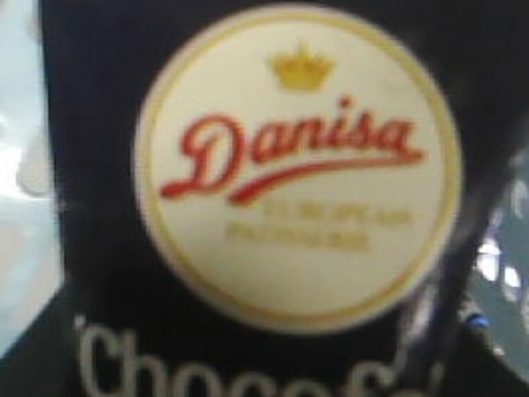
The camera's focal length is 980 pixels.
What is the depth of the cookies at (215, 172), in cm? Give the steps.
Actual size: about 3.3 cm
Edge pixels: (49, 112), (469, 264)
Size in the image = sqrt((469 - 49)^2 + (264 - 112)^2) = 447 px
Depth = focal length * actual size / size in the image = 980 * 3.3 / 447 = 7.2 cm
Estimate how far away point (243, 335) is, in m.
0.073
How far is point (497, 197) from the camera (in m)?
0.071
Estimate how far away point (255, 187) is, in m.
0.070
